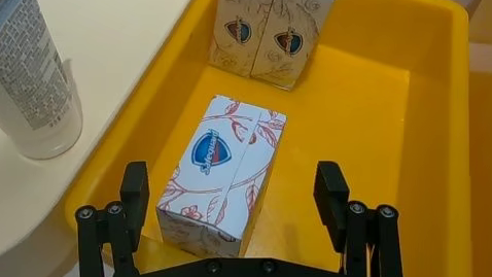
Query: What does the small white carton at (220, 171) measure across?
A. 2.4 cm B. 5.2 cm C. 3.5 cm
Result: C. 3.5 cm
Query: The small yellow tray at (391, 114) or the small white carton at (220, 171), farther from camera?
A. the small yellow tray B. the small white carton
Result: A. the small yellow tray
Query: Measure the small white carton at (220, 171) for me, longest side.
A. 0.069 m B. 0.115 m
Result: A. 0.069 m
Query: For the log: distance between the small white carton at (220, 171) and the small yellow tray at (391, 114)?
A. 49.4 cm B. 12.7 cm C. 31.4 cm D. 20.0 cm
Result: D. 20.0 cm
